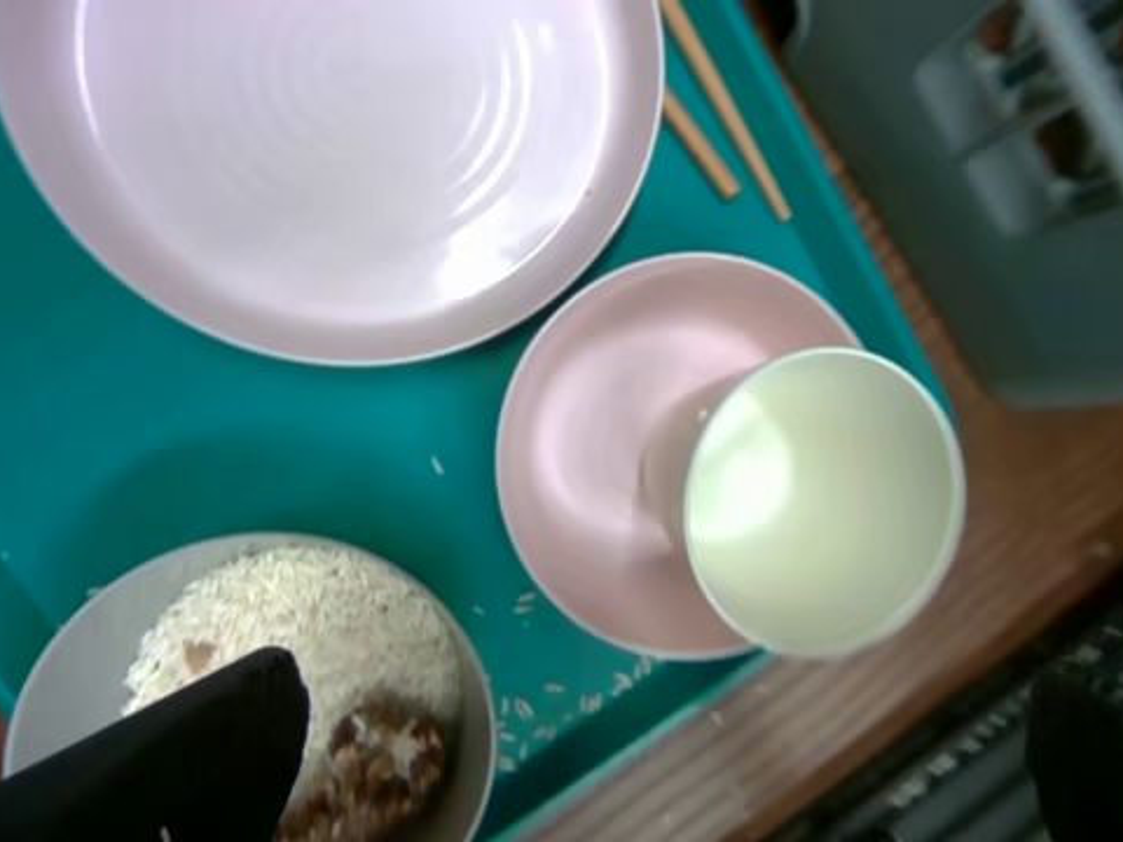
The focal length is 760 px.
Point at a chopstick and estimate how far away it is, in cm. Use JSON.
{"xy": [754, 153], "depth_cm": 26.8}
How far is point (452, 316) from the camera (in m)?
0.242
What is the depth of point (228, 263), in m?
0.232
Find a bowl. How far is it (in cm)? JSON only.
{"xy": [73, 693], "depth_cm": 20.1}
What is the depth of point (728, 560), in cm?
25.1
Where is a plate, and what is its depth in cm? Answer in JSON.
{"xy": [345, 171], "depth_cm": 24.0}
